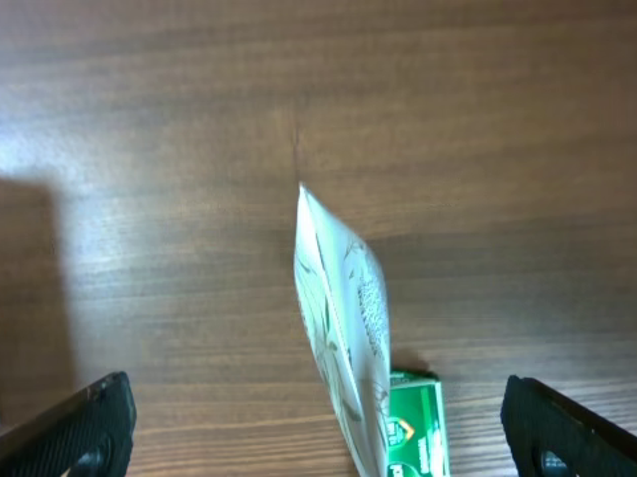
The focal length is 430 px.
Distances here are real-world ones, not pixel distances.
The distance of the spot at column 4, row 151 from the spot at column 554, row 341 is about 16.3 inches.
Along the camera's viewing axis, the spot at column 465, row 376 is 11.8 inches out.
From where the picture was taken, the spot at column 362, row 97 is about 11.8 inches away.
The spot at column 506, row 289 lies at roughly 11.7 inches from the camera.
The distance from the camera to the spot at column 554, row 341 comes out to 11.6 inches.
